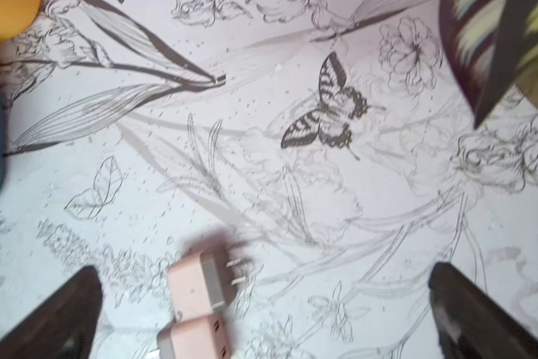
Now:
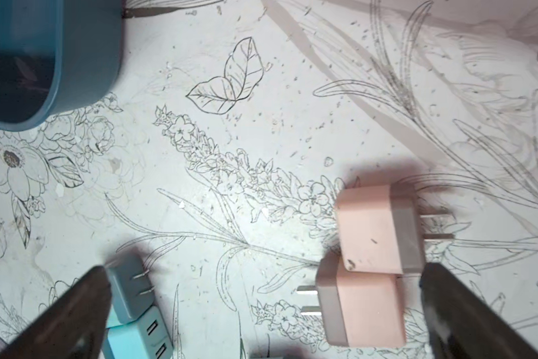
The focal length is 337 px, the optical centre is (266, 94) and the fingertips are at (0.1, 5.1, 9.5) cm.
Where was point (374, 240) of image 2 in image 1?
[192, 290]
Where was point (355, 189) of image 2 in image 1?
[186, 256]
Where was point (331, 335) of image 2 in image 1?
out of view
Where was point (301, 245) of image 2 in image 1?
[154, 316]
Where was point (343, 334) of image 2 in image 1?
out of view
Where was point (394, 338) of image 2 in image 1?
out of view
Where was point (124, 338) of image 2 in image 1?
out of view
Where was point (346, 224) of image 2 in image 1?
[174, 283]
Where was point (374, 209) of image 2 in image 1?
[191, 265]
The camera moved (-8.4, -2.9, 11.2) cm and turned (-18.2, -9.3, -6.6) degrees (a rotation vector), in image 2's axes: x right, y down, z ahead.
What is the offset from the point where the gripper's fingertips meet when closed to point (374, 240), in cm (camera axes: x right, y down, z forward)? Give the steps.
In image 1: (192, 290)
Lens distortion: small
With the camera's turn undone = (192, 290) rotated by (18.2, 9.3, 6.6) degrees = (240, 158)
Disparity in x = 240 - 374 = -134 px
Pixels from centre = 240 - 266 = -26 px
Depth = (focal length * move right - pixels from centre * move ahead) / disparity = (337 * (-8.4) - (-26) * 11.2) / (-134) = (-2830.8 - (-291.2)) / (-134) = -2539.6 / (-134) = 19.0 cm
Right of the camera: about 6.1 cm
Down from the camera: about 7.7 cm
Offset = (right, down, depth) - fingertips = (6.1, 7.7, 19.0) - (0.1, 5.1, 9.5) = (6.0, 2.6, 9.5) cm
Is that point where the fingertips would close? no
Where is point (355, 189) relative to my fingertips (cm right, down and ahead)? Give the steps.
In image 1: (186, 256)
Lens distortion: small
With the camera's turn undone = (186, 256) rotated by (18.2, 9.3, 6.6) degrees = (237, 130)
Disparity in x = 237 - 355 = -118 px
Pixels from centre = 237 - 266 = -29 px
Depth = (focal length * move right - pixels from centre * move ahead) / disparity = (337 * (-8.4) - (-29) * 11.2) / (-118) = (-2830.8 - (-324.8)) / (-118) = -2506 / (-118) = 21.2 cm
Right of the camera: about 5.6 cm
Down from the camera: about 5.5 cm
Offset = (right, down, depth) - fingertips = (5.6, 5.5, 21.2) - (0.1, 5.1, 9.5) = (5.5, 0.4, 11.7) cm
Is that point where the fingertips would close? no
